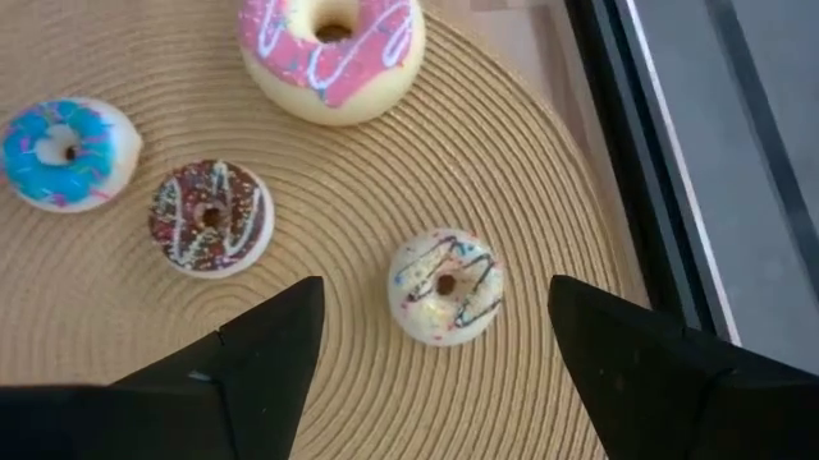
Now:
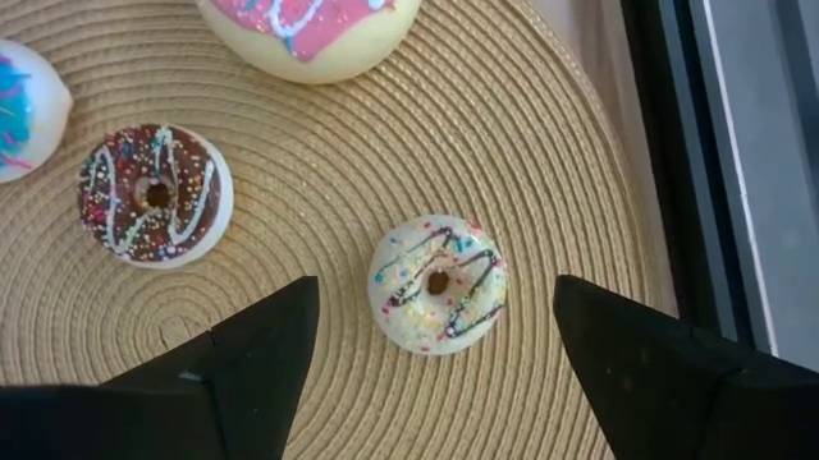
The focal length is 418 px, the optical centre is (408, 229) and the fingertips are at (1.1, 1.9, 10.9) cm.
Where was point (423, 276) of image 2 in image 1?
[434, 277]
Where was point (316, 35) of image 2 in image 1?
[343, 87]
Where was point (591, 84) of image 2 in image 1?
[562, 121]
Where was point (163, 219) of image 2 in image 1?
[218, 235]
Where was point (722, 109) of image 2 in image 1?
[669, 143]
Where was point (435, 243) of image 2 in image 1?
[443, 248]
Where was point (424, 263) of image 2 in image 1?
[434, 266]
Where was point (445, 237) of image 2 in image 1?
[451, 243]
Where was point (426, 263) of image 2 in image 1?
[436, 266]
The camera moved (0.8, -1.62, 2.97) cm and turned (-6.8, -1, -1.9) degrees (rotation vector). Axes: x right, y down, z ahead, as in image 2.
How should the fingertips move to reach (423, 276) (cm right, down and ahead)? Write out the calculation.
Same point in image 1: (434, 277)
Lens distortion: small
Without the rotation = (434, 277) rotated by (6.8, 1, 1.9) degrees = (440, 228)
Parallax in y = 228 - 276 = -48 px
Pixels from centre = 228 - 229 = -1 px
Depth = (focal length * move down - pixels from centre * move ahead) / parallax = (418 * (-1.62) - (-1) * 2.97) / (-48) = (-677.16 - (-2.97)) / (-48) = -674.19 / (-48) = 14.0 cm
Right of the camera = (x - centre x) * depth / focal length = (423 - 408) * 14.0 / 418 = 0.5 cm
Down from the camera = (y - centre y) * depth / focal length = (276 - 229) * 14.0 / 418 = 1.6 cm
Offset = (right, down, depth) - fingertips = (0.5, 1.6, 14.0) - (1.1, 1.9, 10.9) = (-0.6, -0.3, 3.1) cm
Between the fingers? no
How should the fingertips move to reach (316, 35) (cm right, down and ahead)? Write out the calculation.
Same point in image 1: (343, 87)
Lens distortion: small
Without the rotation = (343, 87) rotated by (6.8, 1, 1.9) degrees = (353, 27)
Parallax in x = 353 - 316 = 37 px
Pixels from centre = 353 - 408 = -55 px
Depth = (focal length * move right - pixels from centre * move ahead) / parallax = (418 * 0.8 - (-55) * 2.97) / 37 = (334.4 - (-163.35)) / 37 = 497.75 / 37 = 13.5 cm
Right of the camera = (x - centre x) * depth / focal length = (316 - 408) * 13.5 / 418 = -3.0 cm
Down from the camera = (y - centre y) * depth / focal length = (35 - 229) * 13.5 / 418 = -6.3 cm
Offset = (right, down, depth) - fingertips = (-3.0, -6.3, 13.5) - (1.1, 1.9, 10.9) = (-4.1, -8.2, 2.6) cm
Between the fingers? no
